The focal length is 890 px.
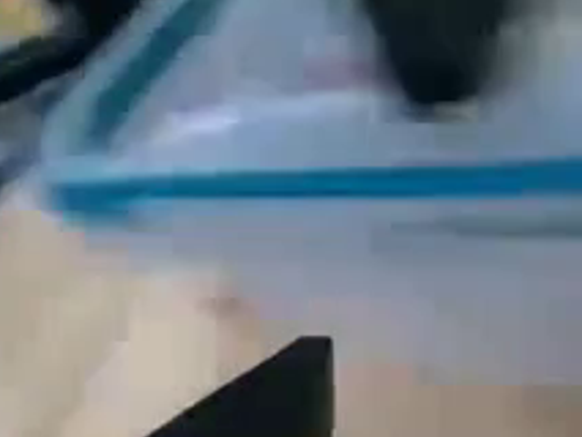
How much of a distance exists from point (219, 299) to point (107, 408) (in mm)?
43

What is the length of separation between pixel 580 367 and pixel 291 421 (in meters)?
0.097

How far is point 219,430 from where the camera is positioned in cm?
7.8

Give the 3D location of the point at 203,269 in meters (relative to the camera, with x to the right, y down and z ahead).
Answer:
(-0.026, 0.016, 0.283)

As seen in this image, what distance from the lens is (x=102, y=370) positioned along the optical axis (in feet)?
0.867

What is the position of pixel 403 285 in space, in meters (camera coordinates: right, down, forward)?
(0.028, 0.017, 0.218)

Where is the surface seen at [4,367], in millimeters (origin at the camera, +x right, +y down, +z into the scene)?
(-90, 48, 301)

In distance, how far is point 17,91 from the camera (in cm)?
63.7

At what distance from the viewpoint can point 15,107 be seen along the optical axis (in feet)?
2.100

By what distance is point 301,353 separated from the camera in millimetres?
99

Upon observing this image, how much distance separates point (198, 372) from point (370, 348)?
5.4 cm

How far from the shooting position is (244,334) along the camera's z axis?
240mm

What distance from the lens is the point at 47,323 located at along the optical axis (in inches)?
12.29

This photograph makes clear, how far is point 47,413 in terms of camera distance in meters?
0.260

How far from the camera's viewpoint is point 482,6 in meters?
0.094
